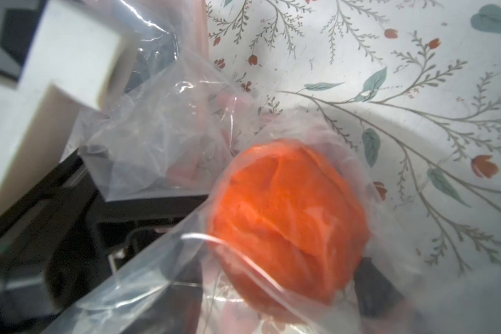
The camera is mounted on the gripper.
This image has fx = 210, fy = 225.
How far do the arm's fingertips sit from the orange at (287, 229) (m)?
0.027 metres in a straight line.
